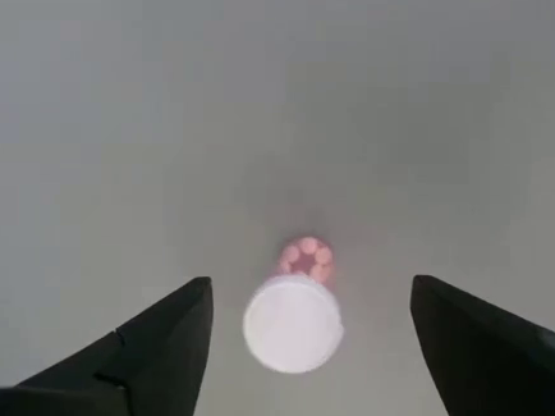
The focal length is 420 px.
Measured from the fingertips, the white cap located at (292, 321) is 10 mm away.
